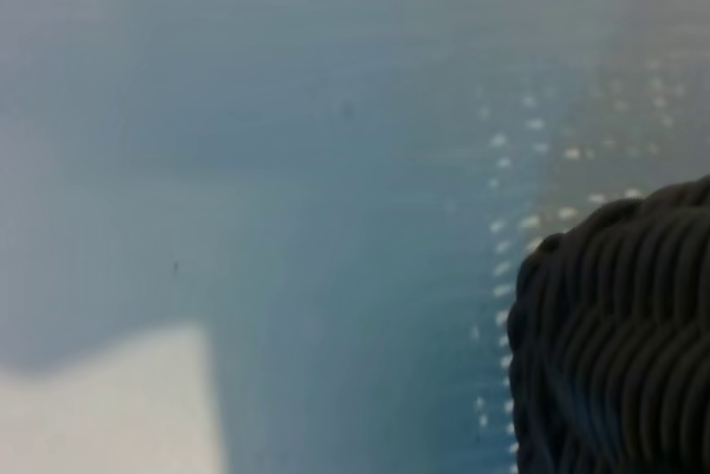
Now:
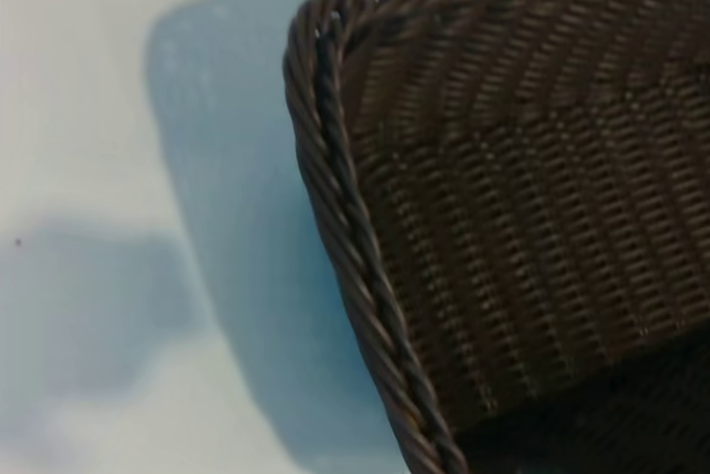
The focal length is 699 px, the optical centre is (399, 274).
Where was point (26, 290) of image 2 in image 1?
out of view
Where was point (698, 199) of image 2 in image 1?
out of view
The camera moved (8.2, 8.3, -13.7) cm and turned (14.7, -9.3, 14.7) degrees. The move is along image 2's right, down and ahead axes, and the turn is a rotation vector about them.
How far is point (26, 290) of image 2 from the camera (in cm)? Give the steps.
In image 1: out of view, so can't triangulate
Depth by eye ≈ 26.3 cm
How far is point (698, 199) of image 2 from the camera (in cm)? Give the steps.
In image 1: out of view, so can't triangulate
Depth by eye ≈ 36.6 cm
